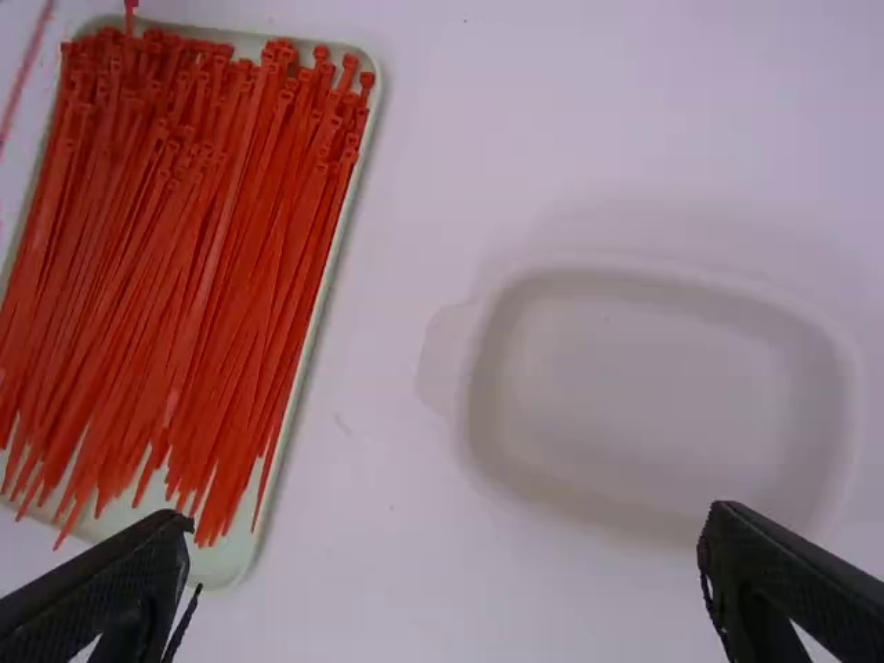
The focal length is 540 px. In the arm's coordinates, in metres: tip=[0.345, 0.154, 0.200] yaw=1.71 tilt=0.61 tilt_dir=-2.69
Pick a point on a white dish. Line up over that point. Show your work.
White dish: at (649, 401)
Spot straight below the gripper: (534, 444)
Offset right in the picture ≈ 0.066 m
Offset up in the picture ≈ 0.025 m
Picture right, in the arm's axes = (cos(yaw), sin(yaw)) = (cos(1.71), sin(1.71)) = (-0.139, 0.990)
Picture up, in the arm's axes = (-sin(yaw), cos(yaw)) = (-0.990, -0.139)
Move = offset right · picture right + offset up · picture up = 0.066 · (-0.139, 0.990) + 0.025 · (-0.990, -0.139) = (-0.034, 0.062) m
Goal = tip + move = (0.345, 0.154) + (-0.034, 0.062) = (0.311, 0.216) m
Length of the move = √((-0.034)² + 0.062²) = 0.071 m
Lined up to begin with (within 0.02 m)? 0.071 ≥ 0.02, so no
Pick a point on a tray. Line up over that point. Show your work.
Tray: at (229, 550)
Spot straight below the gripper: (534, 444)
Offset right in the picture ≈ -0.203 m
Offset up in the picture ≈ -0.071 m
Picture right, in the arm's axes = (cos(yaw), sin(yaw)) = (cos(1.71), sin(1.71)) = (-0.139, 0.990)
Picture up, in the arm's axes = (-sin(yaw), cos(yaw)) = (-0.990, -0.139)
Move = offset right · picture right + offset up · picture up = -0.203 · (-0.139, 0.990) + (-0.071) · (-0.990, -0.139) = (0.099, -0.191) m
Goal = tip + move = (0.345, 0.154) + (0.099, -0.191) = (0.444, -0.037) m
Length of the move = √(0.099² + (-0.191)²) = 0.215 m
Lined up to begin with (within 0.02 m)? 0.215 ≥ 0.02, so no
